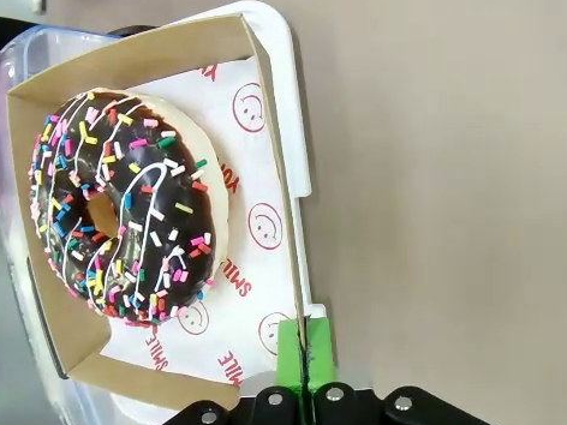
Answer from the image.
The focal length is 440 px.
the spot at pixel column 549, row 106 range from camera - 304mm
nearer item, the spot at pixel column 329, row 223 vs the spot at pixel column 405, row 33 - The spot at pixel column 405, row 33
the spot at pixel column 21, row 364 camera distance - 2091mm
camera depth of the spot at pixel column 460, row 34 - 320mm
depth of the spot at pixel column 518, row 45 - 304mm
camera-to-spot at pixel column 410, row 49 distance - 338mm
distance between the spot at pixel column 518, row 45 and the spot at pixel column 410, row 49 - 93mm
